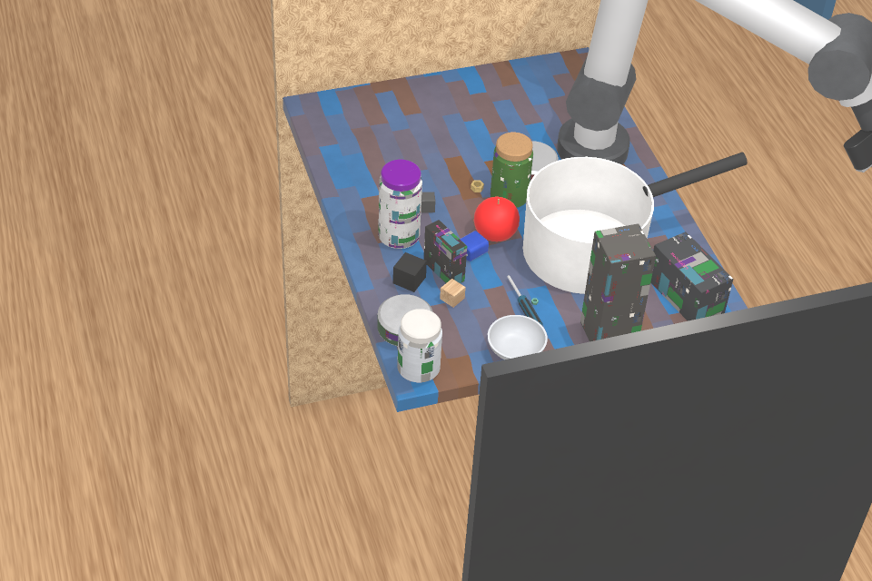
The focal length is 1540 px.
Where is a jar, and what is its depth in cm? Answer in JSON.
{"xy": [512, 168], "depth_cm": 249.8}
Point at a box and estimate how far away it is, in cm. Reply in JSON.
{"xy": [444, 252], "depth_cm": 240.3}
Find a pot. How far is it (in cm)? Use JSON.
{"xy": [589, 208], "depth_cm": 256.6}
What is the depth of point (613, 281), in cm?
224.1
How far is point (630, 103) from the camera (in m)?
4.137
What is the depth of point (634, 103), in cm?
413.8
